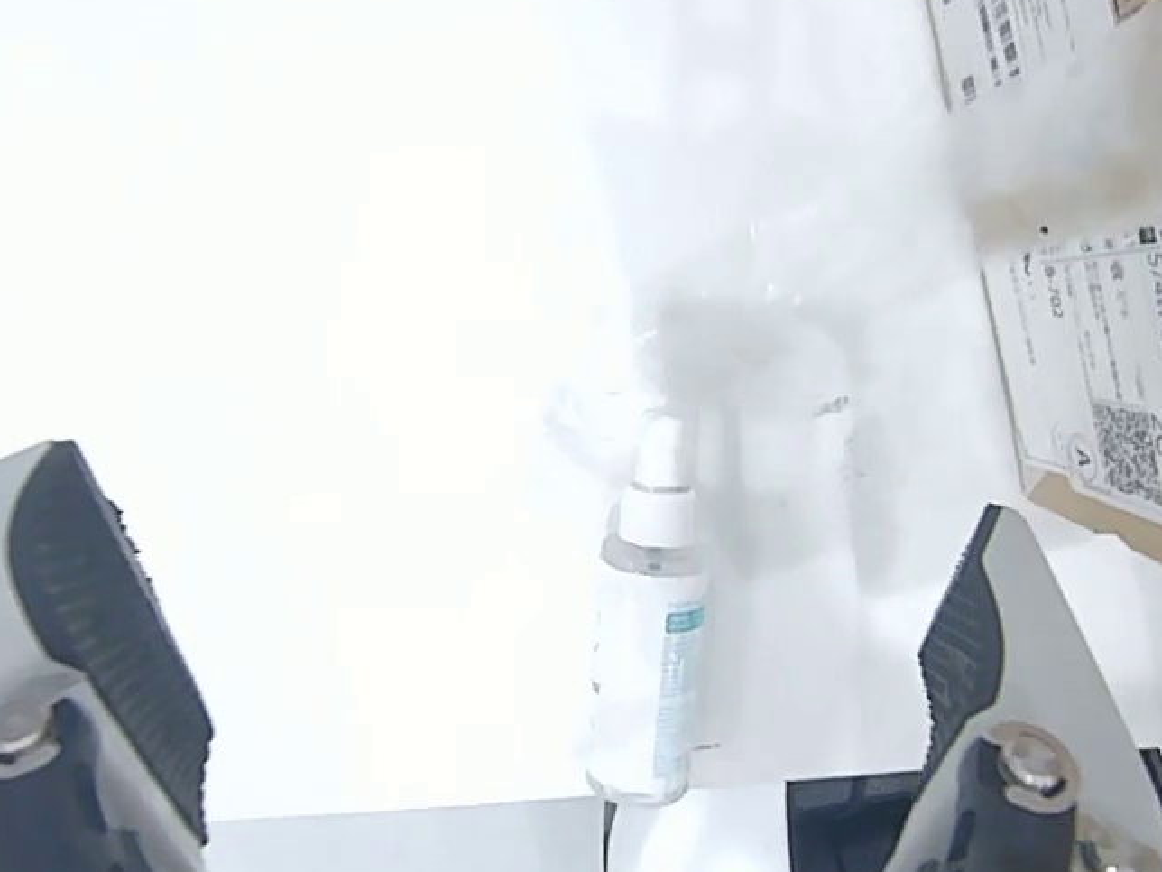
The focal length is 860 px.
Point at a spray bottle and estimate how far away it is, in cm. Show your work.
Position in the image: (654, 640)
Endpoints: (634, 803), (666, 411)
Apparent size = √((666 − 634)² + (803 − 411)²) = 393 px
Real size ≈ 14.0 cm
Distance from the camera = focal length × real size ÷ apparent size = 860 × 14.0 ÷ 393 = 30.6 cm
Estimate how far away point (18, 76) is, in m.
0.30
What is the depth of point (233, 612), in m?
0.34
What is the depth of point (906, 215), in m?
0.30
